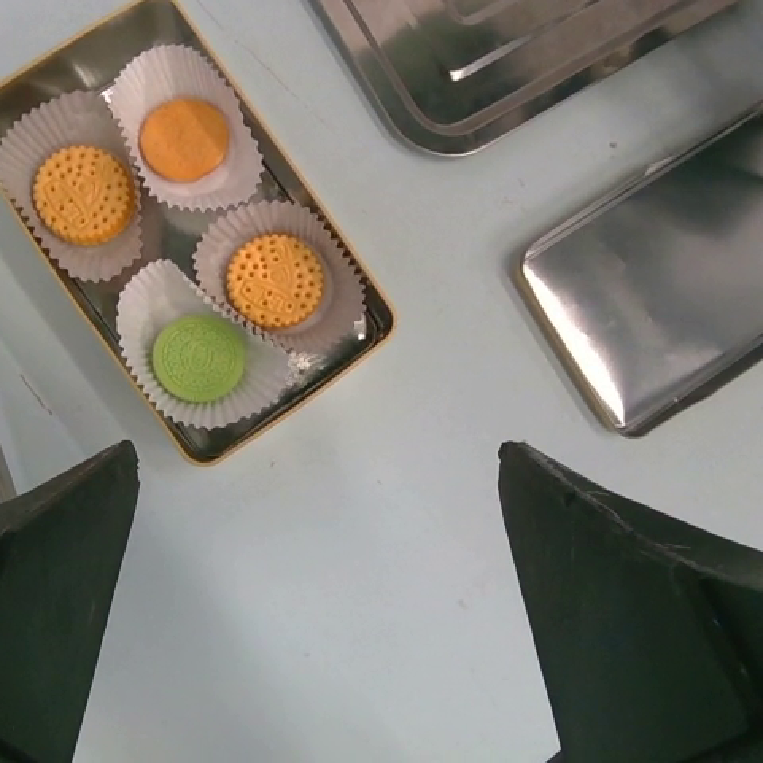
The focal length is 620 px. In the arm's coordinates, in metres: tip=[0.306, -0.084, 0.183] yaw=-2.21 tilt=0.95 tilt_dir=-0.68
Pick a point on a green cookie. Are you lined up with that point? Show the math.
Green cookie: pixel (199, 353)
Going straight down, the gripper lands at: (297, 444)
Offset right in the picture ~ -0.048 m
Offset up in the picture ~ 0.045 m
Picture right, in the arm's axes = (cos(yaw), sin(yaw)) = (cos(-2.21), sin(-2.21)) = (-0.597, -0.803)
Picture up, in the arm's axes = (-sin(yaw), cos(yaw)) = (0.803, -0.597)
Move = offset right * picture right + offset up * picture up = -0.048 * (-0.597, -0.803) + 0.045 * (0.803, -0.597) = (0.065, 0.012) m
New position = tip + move = (0.306, -0.084) + (0.065, 0.012) = (0.371, -0.072) m
Length of the move = sqrt(0.065**2 + 0.012**2) = 0.066 m
Lined up (within 0.02 m)? 0.066 >= 0.02, so no
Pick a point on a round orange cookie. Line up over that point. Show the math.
Round orange cookie: pixel (274, 274)
Going straight down, the gripper lands at: (297, 444)
Offset right in the picture ~ -0.012 m
Offset up in the picture ~ 0.085 m
Picture right, in the arm's axes = (cos(yaw), sin(yaw)) = (cos(-2.21), sin(-2.21)) = (-0.597, -0.803)
Picture up, in the arm's axes = (-sin(yaw), cos(yaw)) = (0.803, -0.597)
Move = offset right * picture right + offset up * picture up = -0.012 * (-0.597, -0.803) + 0.085 * (0.803, -0.597) = (0.075, -0.041) m
New position = tip + move = (0.306, -0.084) + (0.075, -0.041) = (0.381, -0.125) m
Length of the move = sqrt(0.075**2 + (-0.041)**2) = 0.085 m
Already lined up (within 0.02 m)? 0.085 >= 0.02, so no
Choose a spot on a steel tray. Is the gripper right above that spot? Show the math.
Steel tray: pixel (86, 62)
Going straight down, the gripper lands at: (297, 444)
Offset right in the picture ~ -0.100 m
Offset up in the picture ~ 0.178 m
Picture right, in the arm's axes = (cos(yaw), sin(yaw)) = (cos(-2.21), sin(-2.21)) = (-0.597, -0.803)
Picture up, in the arm's axes = (-sin(yaw), cos(yaw)) = (0.803, -0.597)
Move = offset right * picture right + offset up * picture up = -0.100 * (-0.597, -0.803) + 0.178 * (0.803, -0.597) = (0.203, -0.026) m
New position = tip + move = (0.306, -0.084) + (0.203, -0.026) = (0.509, -0.110) m
Length of the move = sqrt(0.203**2 + (-0.026)**2) = 0.205 m
Lined up (within 0.02 m)? 0.205 >= 0.02, so no
